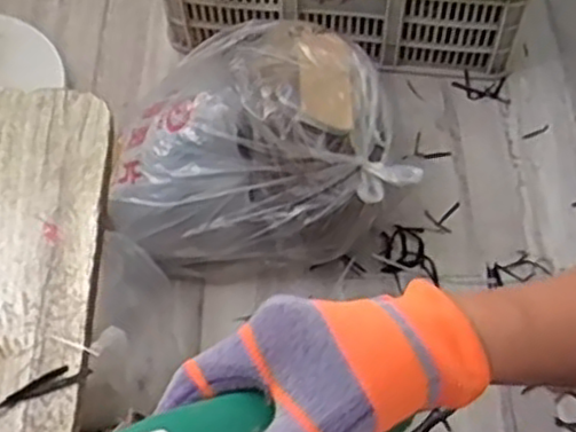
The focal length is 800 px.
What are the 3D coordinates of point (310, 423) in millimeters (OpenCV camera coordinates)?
(9, 83, 324)

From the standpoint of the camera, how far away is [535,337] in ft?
1.229

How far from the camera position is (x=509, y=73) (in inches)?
54.50

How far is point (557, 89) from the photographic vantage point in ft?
4.523

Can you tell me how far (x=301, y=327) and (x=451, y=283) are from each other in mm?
866

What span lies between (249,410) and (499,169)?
1.023 metres

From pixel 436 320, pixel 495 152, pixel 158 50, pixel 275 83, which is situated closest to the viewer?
pixel 436 320

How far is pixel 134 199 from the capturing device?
105.4 centimetres

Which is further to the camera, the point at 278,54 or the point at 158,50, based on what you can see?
the point at 158,50

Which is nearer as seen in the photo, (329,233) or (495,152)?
(329,233)

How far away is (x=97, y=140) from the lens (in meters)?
0.628

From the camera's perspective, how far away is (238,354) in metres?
0.344

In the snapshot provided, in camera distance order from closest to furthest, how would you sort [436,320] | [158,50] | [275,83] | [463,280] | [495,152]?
1. [436,320]
2. [275,83]
3. [463,280]
4. [495,152]
5. [158,50]

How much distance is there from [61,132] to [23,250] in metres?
0.103

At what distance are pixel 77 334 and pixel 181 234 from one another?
528 millimetres

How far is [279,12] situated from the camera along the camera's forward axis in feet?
4.267

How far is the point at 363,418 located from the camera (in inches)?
13.03

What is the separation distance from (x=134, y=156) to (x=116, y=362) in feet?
0.900

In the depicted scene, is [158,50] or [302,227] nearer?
[302,227]

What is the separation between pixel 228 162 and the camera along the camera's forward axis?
104.8 cm

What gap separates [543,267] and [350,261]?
0.961ft

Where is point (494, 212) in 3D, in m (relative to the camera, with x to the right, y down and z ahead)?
(0.321, -0.005, 1.227)

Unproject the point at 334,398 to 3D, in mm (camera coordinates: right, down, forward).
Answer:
(19, 74, 330)
